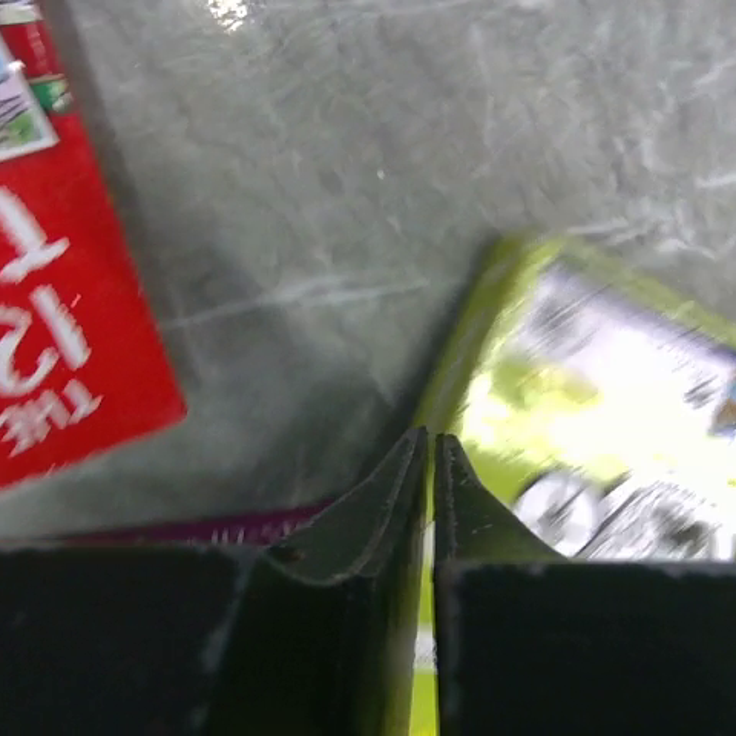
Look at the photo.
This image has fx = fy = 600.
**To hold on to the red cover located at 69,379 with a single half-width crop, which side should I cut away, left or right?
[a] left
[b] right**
b

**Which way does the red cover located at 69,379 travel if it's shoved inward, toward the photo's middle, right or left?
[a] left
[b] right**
b

